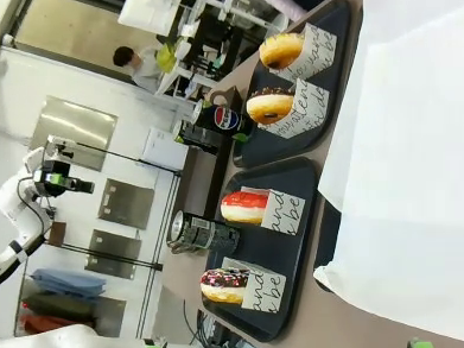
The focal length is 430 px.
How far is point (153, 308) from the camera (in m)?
3.984
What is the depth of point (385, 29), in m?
0.476
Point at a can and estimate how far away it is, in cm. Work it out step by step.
Pixel: (191, 233)
Endpoints: (170, 228), (235, 247)
Span in pixels = sqrt((235 - 170)^2 + (247 - 228)^2) = 68 px
Real span ≈ 11.9 cm
Distance from the camera = focal length * real span / span in pixels = 430 * 11.9 / 68 = 75.2 cm
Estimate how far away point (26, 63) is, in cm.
347.1
